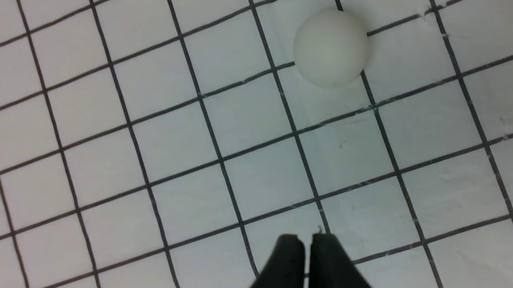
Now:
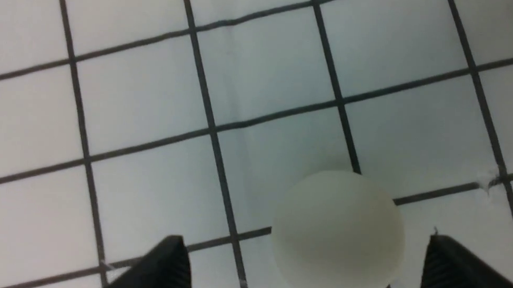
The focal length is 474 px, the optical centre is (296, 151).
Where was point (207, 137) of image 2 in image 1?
[249, 11]
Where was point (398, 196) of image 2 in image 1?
[369, 30]
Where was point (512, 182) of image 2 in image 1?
[439, 10]
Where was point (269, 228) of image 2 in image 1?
[293, 62]
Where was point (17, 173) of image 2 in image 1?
[140, 49]
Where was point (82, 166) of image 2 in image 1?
[178, 42]
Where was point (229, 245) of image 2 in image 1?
[271, 73]
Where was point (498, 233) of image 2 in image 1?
[431, 42]
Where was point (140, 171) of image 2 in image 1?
[212, 38]
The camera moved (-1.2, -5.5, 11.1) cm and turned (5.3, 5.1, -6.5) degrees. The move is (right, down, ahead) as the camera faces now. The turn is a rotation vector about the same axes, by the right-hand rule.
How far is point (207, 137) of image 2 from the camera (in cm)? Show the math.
Same point in image 1: (249, 11)
Lens distortion: small
Without the rotation = (249, 11) rotated by (-5.3, -5.1, 6.5) degrees = (221, 49)
Parallax in y = 49 - 137 = -88 px
Pixels from centre = 49 - 151 = -102 px
Depth = (focal length · move down - pixels from centre · move ahead) / parallax = (474 · (-5.5) - (-102) · 11.1) / (-88) = (-2607 - (-1132.2)) / (-88) = -1474.8 / (-88) = 16.8 cm
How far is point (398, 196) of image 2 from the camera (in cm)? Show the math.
Same point in image 1: (369, 30)
Lens distortion: small
Without the rotation = (369, 30) rotated by (-5.3, -5.1, 6.5) degrees = (336, 83)
Parallax in y = 83 - 196 = -113 px
Pixels from centre = 83 - 151 = -68 px
Depth = (focal length · move down - pixels from centre · move ahead) / parallax = (474 · (-5.5) - (-68) · 11.1) / (-113) = (-2607 - (-754.8)) / (-113) = -1852.2 / (-113) = 16.4 cm
